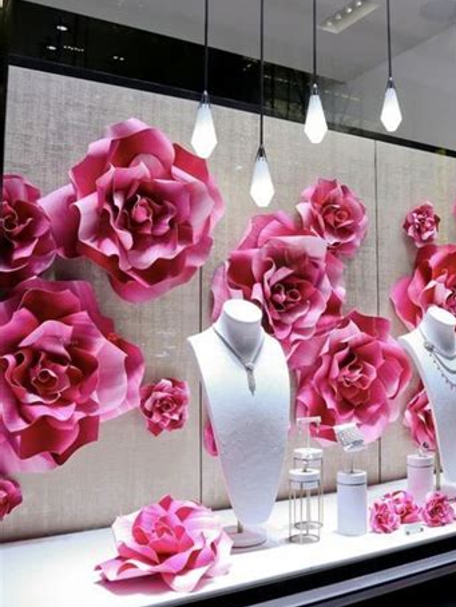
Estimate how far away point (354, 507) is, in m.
1.328
